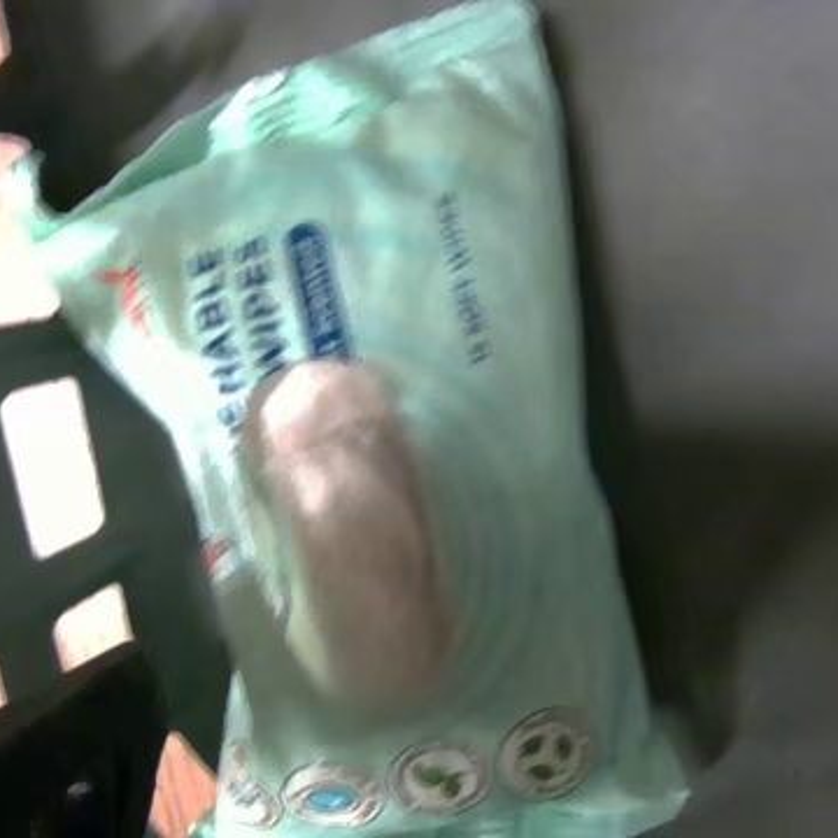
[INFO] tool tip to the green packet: 58 millimeters.
